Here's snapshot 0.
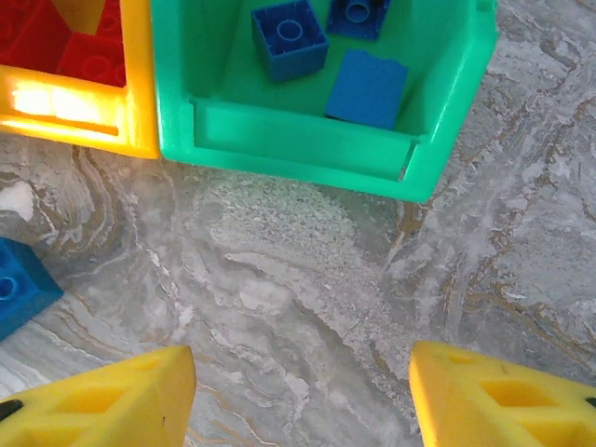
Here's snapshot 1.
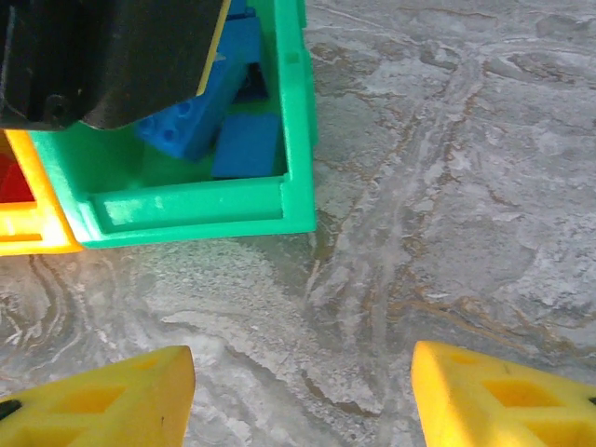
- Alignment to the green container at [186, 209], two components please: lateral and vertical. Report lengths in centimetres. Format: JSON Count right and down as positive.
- {"right_cm": -5.5, "down_cm": -0.4}
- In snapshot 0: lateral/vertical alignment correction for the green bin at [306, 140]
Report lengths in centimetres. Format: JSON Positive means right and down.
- {"right_cm": 0.2, "down_cm": -3.9}
